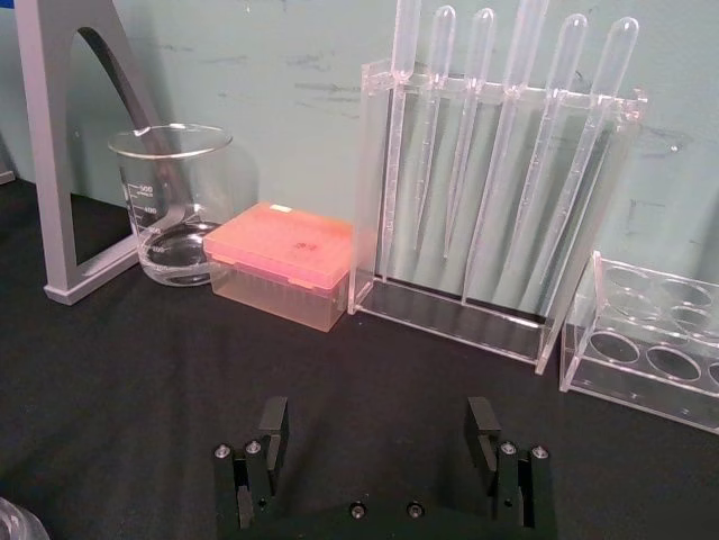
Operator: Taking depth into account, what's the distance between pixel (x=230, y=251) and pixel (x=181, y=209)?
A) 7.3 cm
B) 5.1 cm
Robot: B
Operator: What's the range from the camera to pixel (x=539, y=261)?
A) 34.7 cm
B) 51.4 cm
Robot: A
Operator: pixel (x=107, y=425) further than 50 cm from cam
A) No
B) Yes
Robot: A
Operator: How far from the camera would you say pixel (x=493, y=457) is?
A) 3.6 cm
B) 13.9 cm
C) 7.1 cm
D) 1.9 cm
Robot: B
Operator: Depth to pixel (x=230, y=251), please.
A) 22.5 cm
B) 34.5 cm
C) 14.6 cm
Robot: B
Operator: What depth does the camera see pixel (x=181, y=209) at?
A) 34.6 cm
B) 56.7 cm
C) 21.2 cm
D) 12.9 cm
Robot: A
